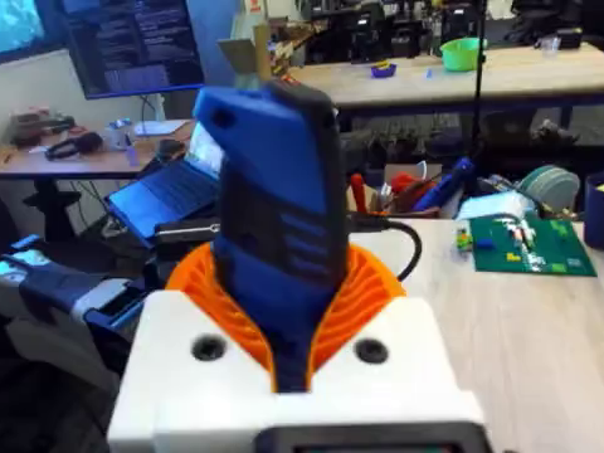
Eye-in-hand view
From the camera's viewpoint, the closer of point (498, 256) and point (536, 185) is point (498, 256).
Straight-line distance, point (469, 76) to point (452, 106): 0.326 m.
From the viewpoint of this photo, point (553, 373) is 0.538 m away.
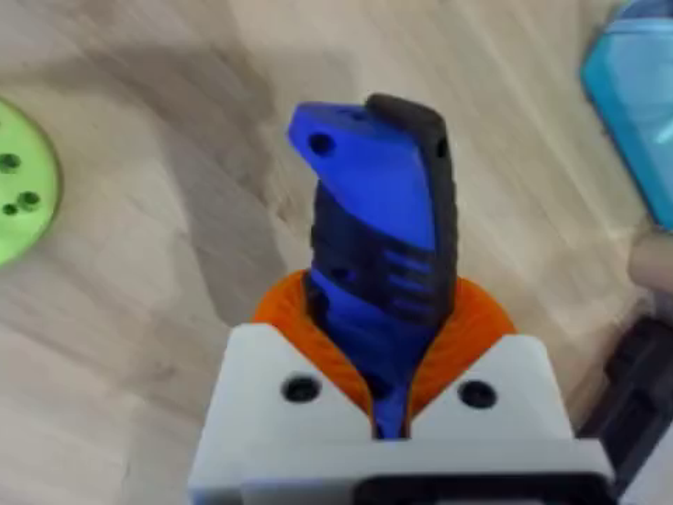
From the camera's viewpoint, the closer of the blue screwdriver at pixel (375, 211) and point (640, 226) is the blue screwdriver at pixel (375, 211).
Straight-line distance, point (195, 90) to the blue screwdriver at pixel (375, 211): 0.179 m.
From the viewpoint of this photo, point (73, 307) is 0.293 m away.
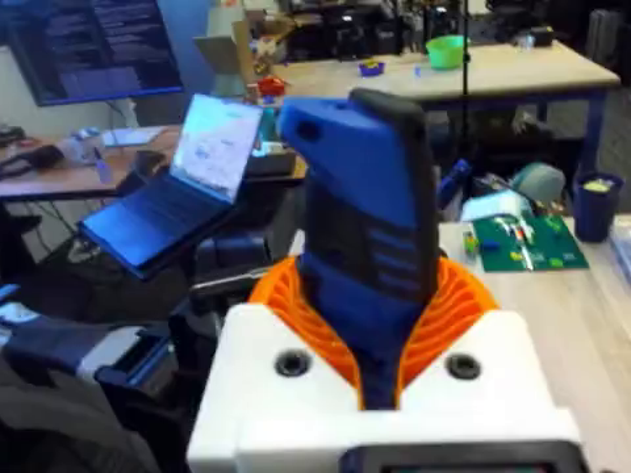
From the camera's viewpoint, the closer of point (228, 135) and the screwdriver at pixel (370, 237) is the screwdriver at pixel (370, 237).
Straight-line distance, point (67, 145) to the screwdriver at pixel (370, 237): 1.889 m.
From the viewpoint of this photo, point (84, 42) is 1.777 m away.
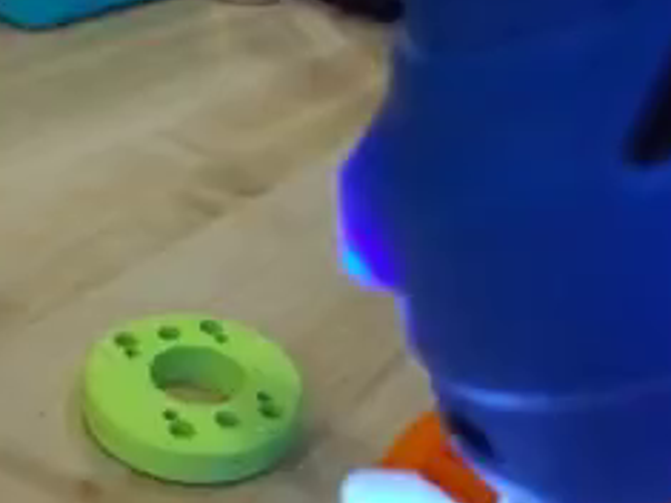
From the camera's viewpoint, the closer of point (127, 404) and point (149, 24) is point (127, 404).
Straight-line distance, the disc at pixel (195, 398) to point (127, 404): 0.037 m.
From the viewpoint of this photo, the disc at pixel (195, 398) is 0.420 m away.
